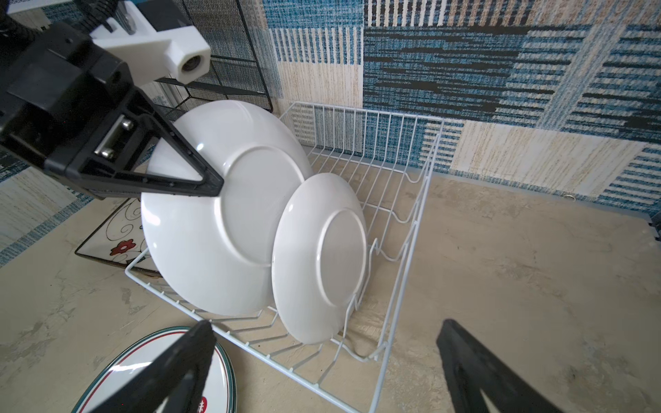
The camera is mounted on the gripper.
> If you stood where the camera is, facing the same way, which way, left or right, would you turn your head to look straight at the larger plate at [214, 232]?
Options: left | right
left
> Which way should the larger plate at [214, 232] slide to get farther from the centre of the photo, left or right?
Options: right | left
left
